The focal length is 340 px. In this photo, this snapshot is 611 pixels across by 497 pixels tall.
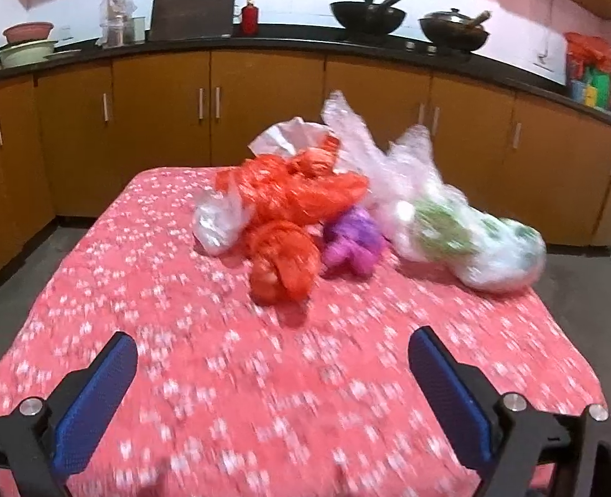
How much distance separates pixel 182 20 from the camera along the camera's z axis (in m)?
1.272

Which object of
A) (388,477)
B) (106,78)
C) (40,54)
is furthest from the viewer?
(40,54)

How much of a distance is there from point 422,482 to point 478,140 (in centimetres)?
125.6

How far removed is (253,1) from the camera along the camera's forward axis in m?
1.249

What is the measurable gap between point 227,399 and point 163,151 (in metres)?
1.114

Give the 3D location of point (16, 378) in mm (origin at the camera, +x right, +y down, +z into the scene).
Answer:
(-220, 105, 180)

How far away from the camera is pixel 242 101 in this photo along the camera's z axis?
1.051 metres

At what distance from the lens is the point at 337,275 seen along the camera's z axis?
34.8 centimetres

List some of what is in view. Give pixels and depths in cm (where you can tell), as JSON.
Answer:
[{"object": "black counter", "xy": [275, 37]}, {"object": "red flowered cloth", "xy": [219, 375], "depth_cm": 22.8}, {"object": "purple bag", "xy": [352, 244], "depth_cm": 32.6}, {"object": "bigger red bag", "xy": [303, 194], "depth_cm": 32.7}, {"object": "knotted red bag", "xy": [280, 264], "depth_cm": 27.2}]

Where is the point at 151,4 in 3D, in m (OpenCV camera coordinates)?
(-0.743, -1.219, 1.255)

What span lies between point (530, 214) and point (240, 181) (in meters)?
1.456

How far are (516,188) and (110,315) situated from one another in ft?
4.867

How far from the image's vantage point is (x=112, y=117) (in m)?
1.040

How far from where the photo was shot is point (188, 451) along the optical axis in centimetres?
17.4

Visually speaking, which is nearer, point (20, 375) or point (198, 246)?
point (20, 375)

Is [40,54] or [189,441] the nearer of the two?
[189,441]

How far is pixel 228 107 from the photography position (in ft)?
3.469

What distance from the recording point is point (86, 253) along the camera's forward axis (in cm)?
33.7
